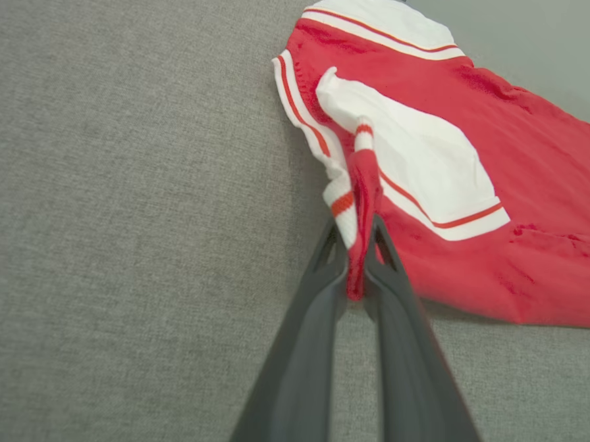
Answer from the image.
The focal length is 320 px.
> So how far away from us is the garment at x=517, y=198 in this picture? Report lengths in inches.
It's about 8.8 inches away.
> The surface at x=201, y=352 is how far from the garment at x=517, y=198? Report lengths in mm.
That's roughly 237 millimetres.
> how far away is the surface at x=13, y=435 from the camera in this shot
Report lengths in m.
It's roughly 0.121 metres from the lens.
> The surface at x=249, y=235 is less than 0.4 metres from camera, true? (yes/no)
yes
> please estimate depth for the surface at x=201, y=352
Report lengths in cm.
14.3 centimetres from the camera.
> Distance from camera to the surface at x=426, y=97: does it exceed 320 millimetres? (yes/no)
no
